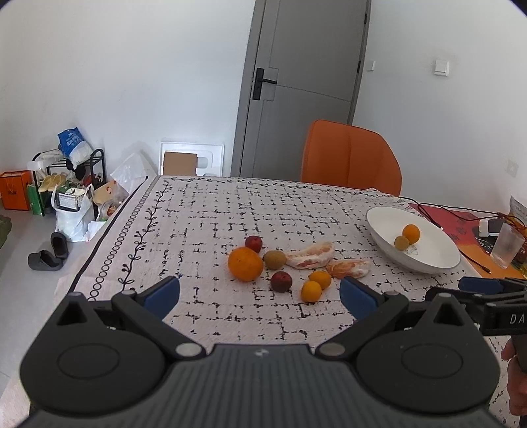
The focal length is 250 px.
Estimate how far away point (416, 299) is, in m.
0.285
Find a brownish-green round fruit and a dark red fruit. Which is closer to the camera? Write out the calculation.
Brownish-green round fruit: at (275, 259), depth ≈ 30.8 cm
Dark red fruit: at (280, 281), depth ≈ 27.4 cm
Comparison: 27.4 < 30.8
Closer: dark red fruit
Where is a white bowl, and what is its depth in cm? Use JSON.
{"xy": [434, 254], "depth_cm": 38.1}
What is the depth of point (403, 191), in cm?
122.7
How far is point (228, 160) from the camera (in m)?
1.754
